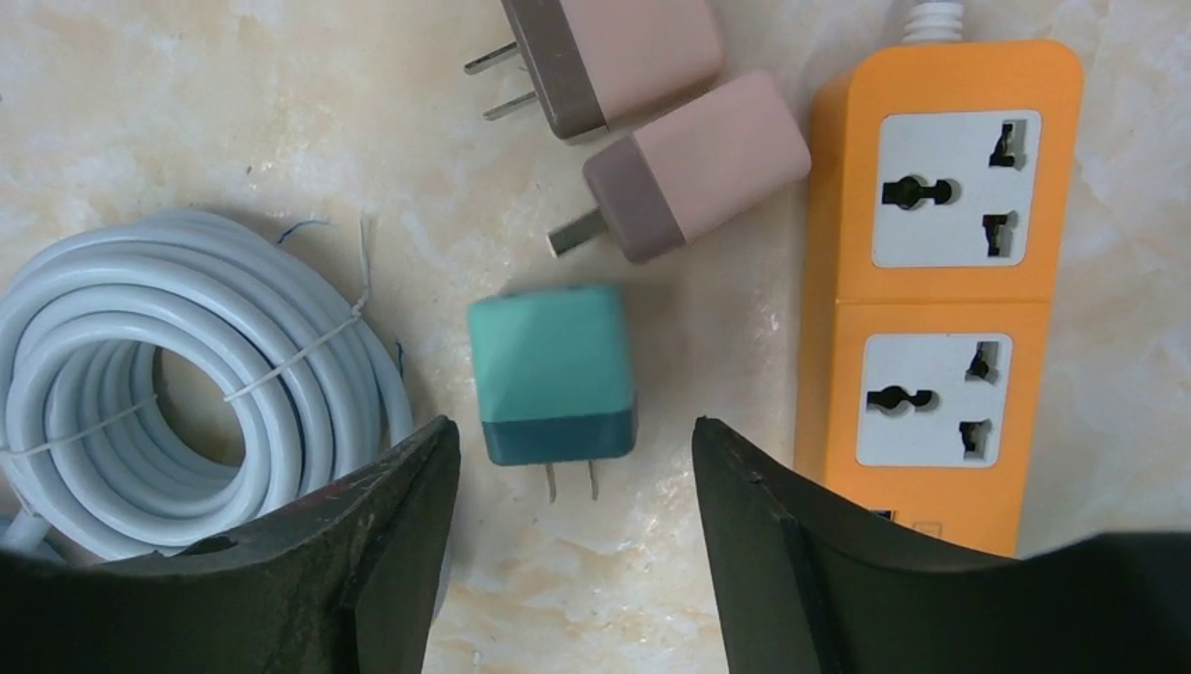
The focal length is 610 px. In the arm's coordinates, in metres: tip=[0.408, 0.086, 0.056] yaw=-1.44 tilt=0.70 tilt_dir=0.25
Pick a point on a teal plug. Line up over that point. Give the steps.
Teal plug: pixel (556, 392)
Spot straight below the gripper: (582, 416)
Gap right in the image ≈ -0.007 m
Gap up in the image ≈ 0.006 m
Image right, in the arm's axes = (cos(yaw), sin(yaw)) = (cos(-1.44), sin(-1.44)) = (0.130, -0.991)
Image up, in the arm's axes = (-sin(yaw), cos(yaw)) = (0.991, 0.130)
Move = gap right · image right + gap up · image up = -0.007 · (0.130, -0.991) + 0.006 · (0.991, 0.130) = (0.005, 0.008) m
Goal = tip + move = (0.408, 0.086) + (0.005, 0.008) = (0.413, 0.094) m
Distance to move = √(0.005² + 0.008²) = 0.009 m
Lined up already (within 0.02 m)? 0.009 < 0.02, so yes
